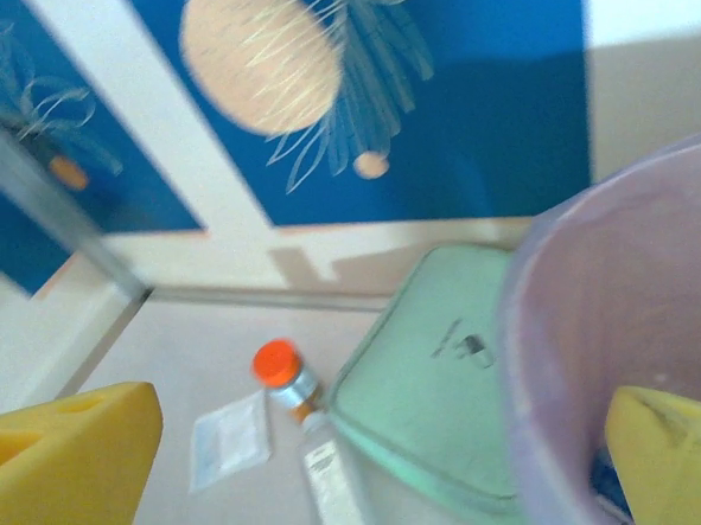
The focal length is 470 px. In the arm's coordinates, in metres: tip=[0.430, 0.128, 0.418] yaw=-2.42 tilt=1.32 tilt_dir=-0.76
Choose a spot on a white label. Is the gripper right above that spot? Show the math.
White label: at (336, 501)
Going straight down, the gripper lands: below the image
Error right in the image ≈ -0.157 m
Error up in the image ≈ 0.110 m
Image right, in the arm's axes = (cos(yaw), sin(yaw)) = (cos(-2.42), sin(-2.42)) = (-0.751, -0.661)
Image up, in the arm's axes = (-sin(yaw), cos(yaw)) = (0.661, -0.751)
Move = error right · image right + error up · image up = -0.157 · (-0.751, -0.661) + 0.110 · (0.661, -0.751) = (0.191, 0.021) m
New position = tip + move = (0.430, 0.128) + (0.191, 0.021) = (0.621, 0.149) m
Distance to move = √(0.191² + 0.021²) = 0.192 m
Lined up (within 0.02 m)? 0.192 ≥ 0.02, so no
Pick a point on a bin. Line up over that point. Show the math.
Bin: at (631, 288)
Going straight down, the gripper lands: below the image
Error right in the image ≈ 0.115 m
Error up in the image ≈ 0.168 m
Image right, in the arm's axes = (cos(yaw), sin(yaw)) = (cos(-2.42), sin(-2.42)) = (-0.751, -0.661)
Image up, in the arm's axes = (-sin(yaw), cos(yaw)) = (0.661, -0.751)
Move = error right · image right + error up · image up = 0.115 · (-0.751, -0.661) + 0.168 · (0.661, -0.751) = (0.025, -0.202) m
New position = tip + move = (0.430, 0.128) + (0.025, -0.202) = (0.455, -0.074) m
Distance to move = √(0.025² + (-0.202)²) = 0.204 m
Already lined up (within 0.02 m)? 0.204 ≥ 0.02, so no
